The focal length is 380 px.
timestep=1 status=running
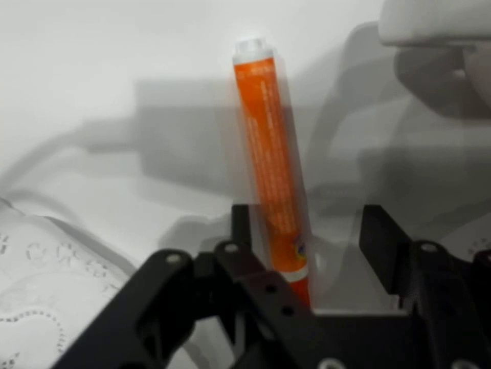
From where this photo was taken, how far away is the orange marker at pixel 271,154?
6.2 inches.

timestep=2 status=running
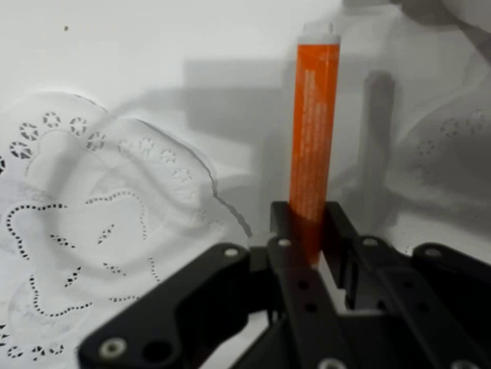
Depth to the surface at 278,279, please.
4.0 inches.

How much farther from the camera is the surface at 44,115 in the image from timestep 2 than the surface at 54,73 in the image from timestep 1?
3.5 inches.

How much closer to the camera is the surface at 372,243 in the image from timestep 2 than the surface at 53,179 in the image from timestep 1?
1.7 inches.

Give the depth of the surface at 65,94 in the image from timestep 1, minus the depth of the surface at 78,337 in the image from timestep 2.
-6.1 inches.

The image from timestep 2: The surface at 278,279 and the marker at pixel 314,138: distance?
2.6 inches.

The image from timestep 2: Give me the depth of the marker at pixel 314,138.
5.8 inches.

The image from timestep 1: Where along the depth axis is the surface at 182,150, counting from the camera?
6.5 inches.

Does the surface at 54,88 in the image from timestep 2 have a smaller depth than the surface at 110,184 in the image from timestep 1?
No.

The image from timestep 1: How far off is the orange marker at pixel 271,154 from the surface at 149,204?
2.5 inches.

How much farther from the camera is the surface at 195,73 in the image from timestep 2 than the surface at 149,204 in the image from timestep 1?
2.3 inches.

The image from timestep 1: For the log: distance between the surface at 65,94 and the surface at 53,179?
1.6 inches.

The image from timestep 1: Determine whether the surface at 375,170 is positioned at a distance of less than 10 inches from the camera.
Yes.

